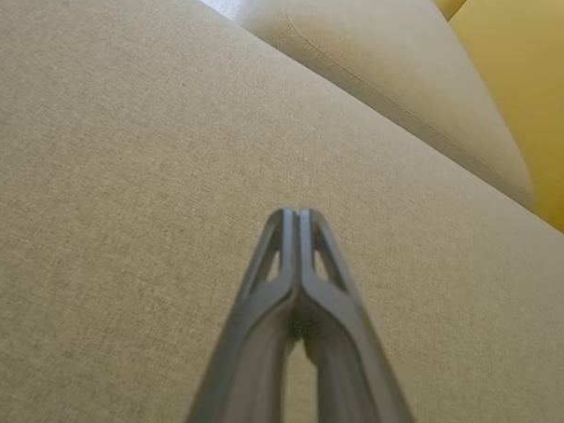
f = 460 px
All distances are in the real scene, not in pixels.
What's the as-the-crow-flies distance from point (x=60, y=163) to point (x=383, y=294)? Close to 19 centimeters.
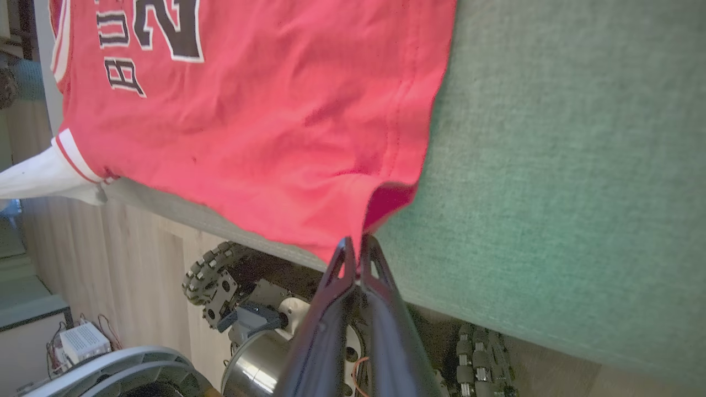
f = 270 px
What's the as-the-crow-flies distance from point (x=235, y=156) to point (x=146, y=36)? Close to 12 centimeters.
